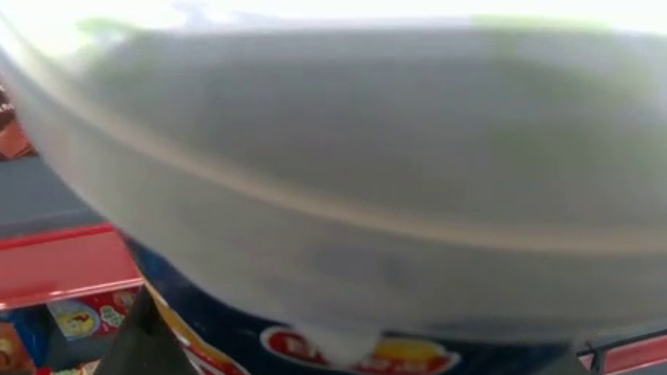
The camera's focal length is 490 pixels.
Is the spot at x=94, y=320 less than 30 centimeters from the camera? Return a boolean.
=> False
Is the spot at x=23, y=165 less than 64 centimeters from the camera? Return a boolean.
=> True
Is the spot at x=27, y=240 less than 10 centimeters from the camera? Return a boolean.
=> False
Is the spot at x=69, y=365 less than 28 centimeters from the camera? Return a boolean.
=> False
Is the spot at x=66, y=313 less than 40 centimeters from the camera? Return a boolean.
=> False
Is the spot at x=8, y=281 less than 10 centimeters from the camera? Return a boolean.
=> False
